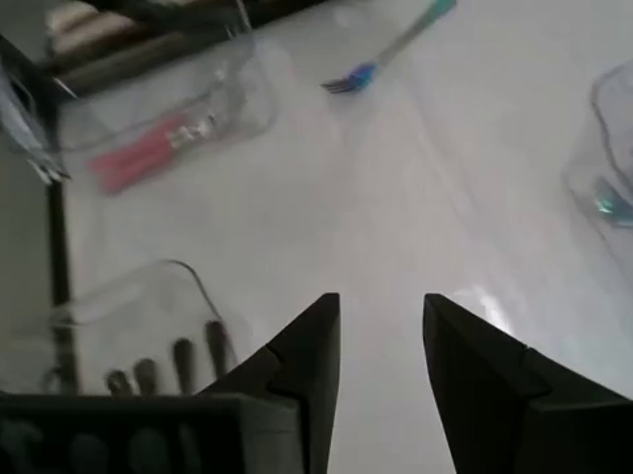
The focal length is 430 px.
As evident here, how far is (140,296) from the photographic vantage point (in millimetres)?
442

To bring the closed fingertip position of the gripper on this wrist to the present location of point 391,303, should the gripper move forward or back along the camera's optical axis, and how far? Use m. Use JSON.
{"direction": "forward", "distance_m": 0.279}

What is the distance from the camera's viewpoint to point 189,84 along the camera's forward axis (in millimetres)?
530

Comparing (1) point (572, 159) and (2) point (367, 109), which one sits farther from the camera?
(2) point (367, 109)

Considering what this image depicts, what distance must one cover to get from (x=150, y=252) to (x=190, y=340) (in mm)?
109

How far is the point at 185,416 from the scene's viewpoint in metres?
0.035

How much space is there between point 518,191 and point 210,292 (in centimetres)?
31.6

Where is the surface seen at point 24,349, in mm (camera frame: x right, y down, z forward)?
(-287, 111, 436)

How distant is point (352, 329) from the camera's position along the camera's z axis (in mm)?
386

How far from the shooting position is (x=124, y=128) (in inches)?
20.74

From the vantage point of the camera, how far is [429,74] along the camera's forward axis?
0.466m

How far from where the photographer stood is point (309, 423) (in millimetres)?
63

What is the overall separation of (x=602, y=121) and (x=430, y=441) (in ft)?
1.139

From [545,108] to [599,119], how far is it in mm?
52

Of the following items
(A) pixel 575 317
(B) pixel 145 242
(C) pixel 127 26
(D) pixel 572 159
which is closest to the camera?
(A) pixel 575 317

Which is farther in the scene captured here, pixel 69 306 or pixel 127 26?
pixel 127 26

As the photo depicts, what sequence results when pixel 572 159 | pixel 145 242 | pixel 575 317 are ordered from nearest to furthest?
pixel 575 317 → pixel 572 159 → pixel 145 242

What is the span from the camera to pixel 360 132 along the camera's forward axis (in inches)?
18.06

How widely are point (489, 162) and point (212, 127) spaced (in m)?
0.307

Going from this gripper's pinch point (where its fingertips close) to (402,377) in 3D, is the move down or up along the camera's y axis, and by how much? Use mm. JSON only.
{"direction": "down", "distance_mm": 101}

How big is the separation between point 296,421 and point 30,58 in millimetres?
629

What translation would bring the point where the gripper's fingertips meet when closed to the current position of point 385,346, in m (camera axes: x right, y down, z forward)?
(0.044, 0.078, 0.266)

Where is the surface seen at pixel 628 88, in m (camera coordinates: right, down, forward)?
(0.318, -0.151, 0.414)

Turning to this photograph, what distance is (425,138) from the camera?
440 mm

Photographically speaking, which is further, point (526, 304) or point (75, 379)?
point (75, 379)

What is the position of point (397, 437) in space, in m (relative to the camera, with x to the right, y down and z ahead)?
(0.067, 0.165, 0.346)

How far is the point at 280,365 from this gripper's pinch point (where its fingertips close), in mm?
46
